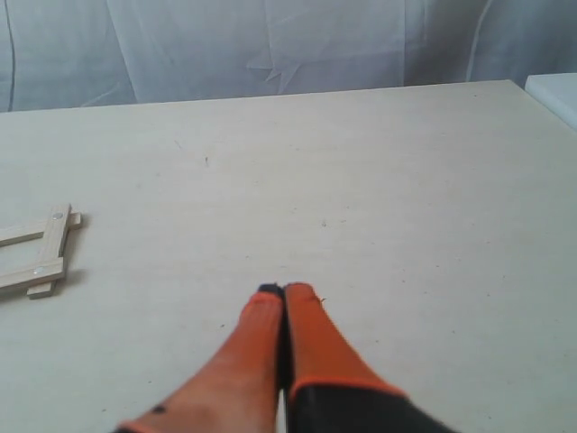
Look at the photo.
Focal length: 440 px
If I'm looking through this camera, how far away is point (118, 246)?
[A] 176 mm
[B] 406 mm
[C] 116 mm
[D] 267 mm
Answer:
B
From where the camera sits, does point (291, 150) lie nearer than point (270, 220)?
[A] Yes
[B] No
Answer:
B
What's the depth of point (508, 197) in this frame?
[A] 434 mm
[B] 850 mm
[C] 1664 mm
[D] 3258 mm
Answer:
A
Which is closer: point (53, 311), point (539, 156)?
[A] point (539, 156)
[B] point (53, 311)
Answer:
B
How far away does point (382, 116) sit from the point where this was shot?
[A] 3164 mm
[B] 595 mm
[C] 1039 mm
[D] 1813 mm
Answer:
B
